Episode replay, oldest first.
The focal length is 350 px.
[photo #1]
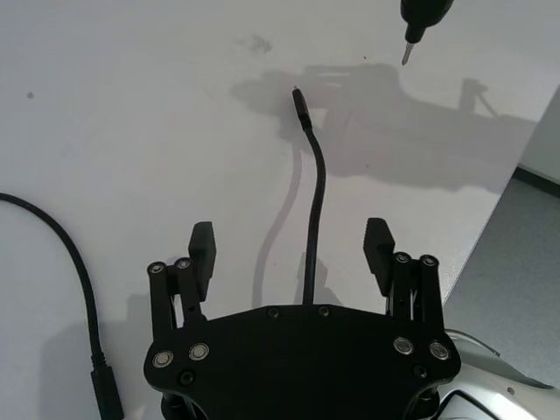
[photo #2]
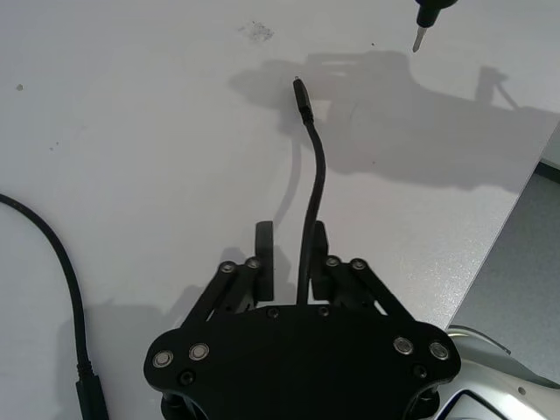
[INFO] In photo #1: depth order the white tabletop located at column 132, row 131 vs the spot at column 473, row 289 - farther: The spot at column 473, row 289
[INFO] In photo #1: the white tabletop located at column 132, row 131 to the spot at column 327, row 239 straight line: 0.160 m
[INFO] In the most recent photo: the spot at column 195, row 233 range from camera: 0.206 m
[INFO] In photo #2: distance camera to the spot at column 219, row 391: 0.089 m
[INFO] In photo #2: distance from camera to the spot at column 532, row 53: 0.233 m
